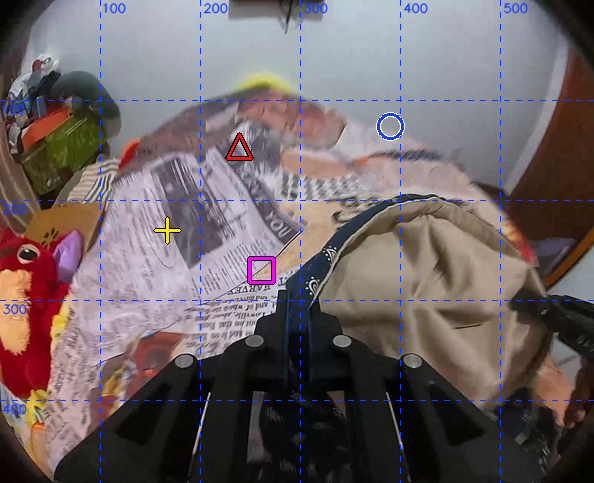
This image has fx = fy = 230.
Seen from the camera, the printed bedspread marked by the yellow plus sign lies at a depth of 25.9 cm.
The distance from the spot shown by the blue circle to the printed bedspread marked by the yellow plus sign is 130.6 cm.
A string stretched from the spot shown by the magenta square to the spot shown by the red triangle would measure 20.0 cm.
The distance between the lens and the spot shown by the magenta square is 24.7 cm.
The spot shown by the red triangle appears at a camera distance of 32.3 cm.
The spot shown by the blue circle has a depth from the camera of 114.3 cm.
